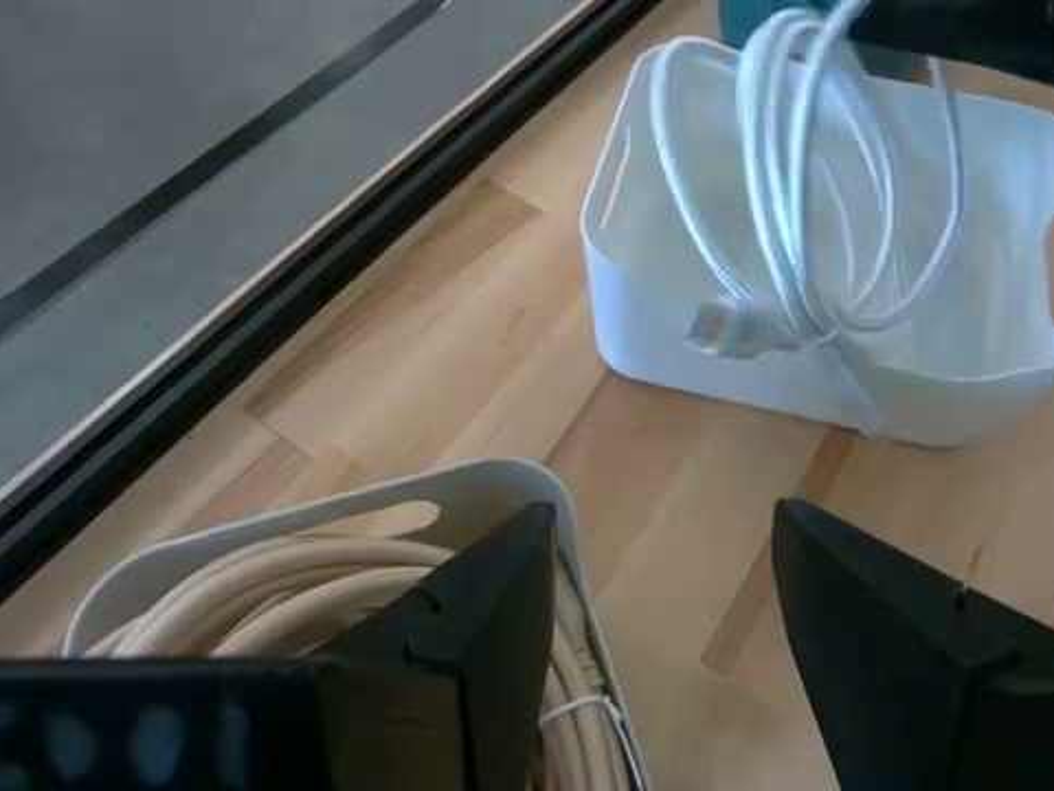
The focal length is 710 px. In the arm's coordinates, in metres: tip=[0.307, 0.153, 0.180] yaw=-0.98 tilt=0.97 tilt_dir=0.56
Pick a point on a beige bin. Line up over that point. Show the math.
Beige bin: at (477, 495)
Spot straight below the gripper: (623, 701)
Gap right in the picture ≈ -0.045 m
Gap up in the picture ≈ 0.054 m
Picture right, in the arm's axes = (cos(yaw), sin(yaw)) = (cos(-0.98), sin(-0.98)) = (0.557, -0.830)
Picture up, in the arm's axes = (-sin(yaw), cos(yaw)) = (0.830, 0.557)
Move = gap right × picture right + gap up × picture up = -0.045 × (0.557, -0.830) + 0.054 × (0.830, 0.557) = (0.020, 0.067) m
Target = tip + move = (0.307, 0.153) + (0.020, 0.067) = (0.327, 0.220) m
Distance to move = √(0.020² + 0.067²) = 0.070 m
Lined up before moving (within 0.02 m)? 0.070 ≥ 0.02, so no
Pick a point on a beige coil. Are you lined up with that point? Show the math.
Beige coil: at (268, 605)
Spot straight below the gripper: (623, 701)
Gap right in the picture ≈ -0.091 m
Gap up in the picture ≈ 0.014 m
Picture right, in the arm's axes = (cos(yaw), sin(yaw)) = (cos(-0.98), sin(-0.98)) = (0.557, -0.830)
Picture up, in the arm's axes = (-sin(yaw), cos(yaw)) = (0.830, 0.557)
Move = gap right × picture right + gap up × picture up = -0.091 × (0.557, -0.830) + 0.014 × (0.830, 0.557) = (-0.039, 0.083) m
Target = tip + move = (0.307, 0.153) + (-0.039, 0.083) = (0.268, 0.236) m
Distance to move = √((-0.039)² + 0.083²) = 0.092 m
Lined up (within 0.02 m)? 0.092 ≥ 0.02, so no
